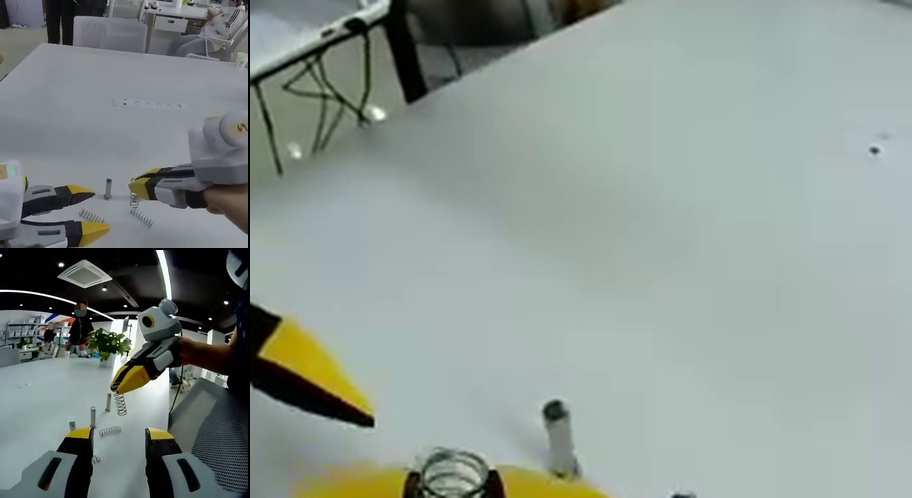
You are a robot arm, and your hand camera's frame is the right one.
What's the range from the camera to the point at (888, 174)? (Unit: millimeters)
Its depth is about 439 millimeters.

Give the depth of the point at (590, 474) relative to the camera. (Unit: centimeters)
Around 25.7 centimeters.

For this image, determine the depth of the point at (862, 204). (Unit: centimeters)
Roughly 40.8 centimeters from the viewpoint.

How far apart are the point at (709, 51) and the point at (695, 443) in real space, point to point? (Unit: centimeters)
Close to 56.0 centimeters.

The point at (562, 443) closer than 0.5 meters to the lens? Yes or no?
yes

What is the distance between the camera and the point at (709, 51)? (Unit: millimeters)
I'd say 681 millimeters.

